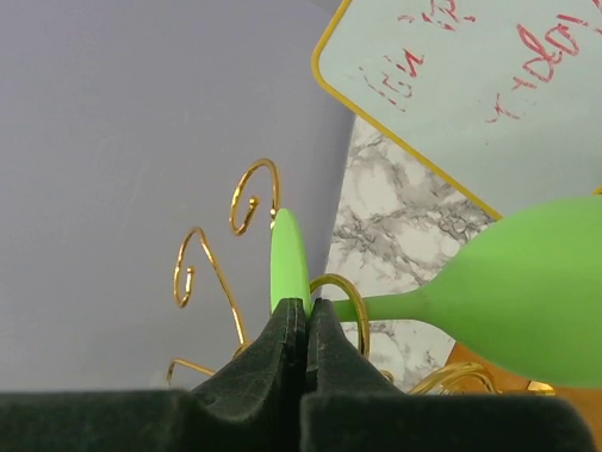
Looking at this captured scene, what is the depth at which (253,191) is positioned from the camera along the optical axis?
75.0cm

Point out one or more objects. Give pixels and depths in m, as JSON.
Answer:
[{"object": "bowl", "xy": [587, 296], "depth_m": 0.137}]

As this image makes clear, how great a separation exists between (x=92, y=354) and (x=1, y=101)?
33.7 cm

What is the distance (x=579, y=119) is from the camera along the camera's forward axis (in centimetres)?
37.8

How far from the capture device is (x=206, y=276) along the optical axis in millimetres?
718

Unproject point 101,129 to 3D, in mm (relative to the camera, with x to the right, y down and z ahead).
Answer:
(-263, -127, 639)

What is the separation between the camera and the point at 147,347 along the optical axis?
0.677 m

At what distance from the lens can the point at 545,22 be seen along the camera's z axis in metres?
0.355

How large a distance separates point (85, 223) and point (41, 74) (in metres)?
0.190

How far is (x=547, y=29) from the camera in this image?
14.05 inches

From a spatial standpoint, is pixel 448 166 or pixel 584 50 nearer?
pixel 584 50

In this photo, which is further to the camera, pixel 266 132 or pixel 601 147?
pixel 266 132

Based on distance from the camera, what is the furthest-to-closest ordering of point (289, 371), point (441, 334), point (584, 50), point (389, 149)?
1. point (389, 149)
2. point (441, 334)
3. point (584, 50)
4. point (289, 371)

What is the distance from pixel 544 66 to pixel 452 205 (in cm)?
22.4

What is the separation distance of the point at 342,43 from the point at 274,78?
36.5 centimetres

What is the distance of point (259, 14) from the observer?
0.745 metres

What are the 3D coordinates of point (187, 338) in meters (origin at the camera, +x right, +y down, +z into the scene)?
(-0.171, 0.170, 0.707)

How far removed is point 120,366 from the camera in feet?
2.166
